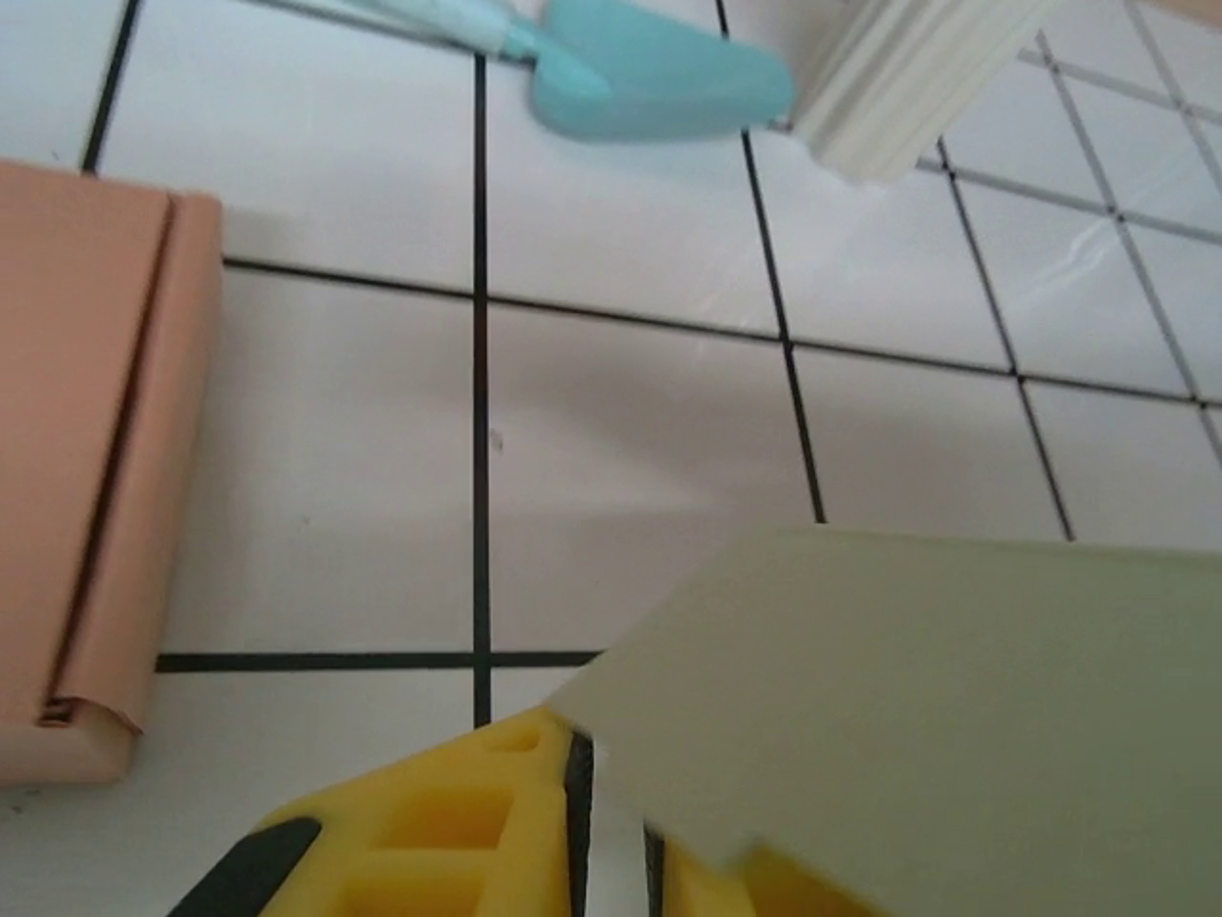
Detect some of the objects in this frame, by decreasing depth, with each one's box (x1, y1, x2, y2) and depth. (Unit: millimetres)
1. light blue spatula: [351, 0, 794, 139]; 260 mm
2. white ridged plastic object: [794, 0, 1064, 181]; 254 mm
3. pink box: [0, 162, 221, 783]; 136 mm

